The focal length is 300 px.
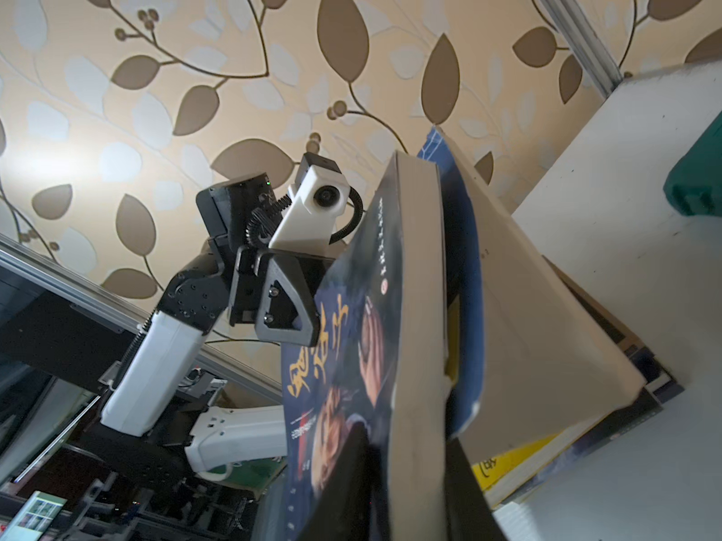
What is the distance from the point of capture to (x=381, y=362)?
90 mm

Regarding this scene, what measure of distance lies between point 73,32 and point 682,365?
0.95 m

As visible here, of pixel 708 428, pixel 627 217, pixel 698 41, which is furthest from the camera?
pixel 698 41

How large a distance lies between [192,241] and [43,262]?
10.90 inches

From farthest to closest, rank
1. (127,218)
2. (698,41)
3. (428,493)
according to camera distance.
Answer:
1. (127,218)
2. (698,41)
3. (428,493)

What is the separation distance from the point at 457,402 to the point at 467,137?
0.68 m

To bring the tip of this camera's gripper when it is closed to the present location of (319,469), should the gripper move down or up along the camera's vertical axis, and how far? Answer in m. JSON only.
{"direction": "down", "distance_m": 0.048}

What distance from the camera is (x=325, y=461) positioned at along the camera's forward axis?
0.15 metres

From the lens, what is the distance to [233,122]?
615 mm

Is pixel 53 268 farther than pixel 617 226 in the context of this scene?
Yes

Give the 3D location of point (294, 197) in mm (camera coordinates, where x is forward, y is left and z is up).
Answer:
(283, 59, 62)

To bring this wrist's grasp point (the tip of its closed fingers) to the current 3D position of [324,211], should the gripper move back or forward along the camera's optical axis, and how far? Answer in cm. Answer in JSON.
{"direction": "forward", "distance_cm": 18.6}

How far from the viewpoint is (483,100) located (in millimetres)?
620

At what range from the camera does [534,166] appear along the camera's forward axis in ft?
2.20

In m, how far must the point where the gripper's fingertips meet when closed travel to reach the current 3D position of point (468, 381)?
0.03

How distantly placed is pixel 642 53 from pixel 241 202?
75.4cm

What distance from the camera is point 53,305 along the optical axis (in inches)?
30.52

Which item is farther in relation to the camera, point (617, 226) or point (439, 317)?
point (617, 226)

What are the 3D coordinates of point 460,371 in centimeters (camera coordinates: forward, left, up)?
(8.6, -2.9, -2.7)

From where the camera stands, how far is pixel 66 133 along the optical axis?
610mm

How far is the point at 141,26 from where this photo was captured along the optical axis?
558mm

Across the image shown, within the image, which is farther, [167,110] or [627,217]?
[167,110]

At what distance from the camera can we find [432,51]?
584mm

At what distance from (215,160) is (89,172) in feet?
0.75

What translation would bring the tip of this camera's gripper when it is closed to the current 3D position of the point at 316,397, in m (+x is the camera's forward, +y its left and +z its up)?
(0.113, 0.040, -0.030)

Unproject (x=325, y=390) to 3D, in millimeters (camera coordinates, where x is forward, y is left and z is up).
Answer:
(191, 20, -69)

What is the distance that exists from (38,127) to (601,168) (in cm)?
99.3
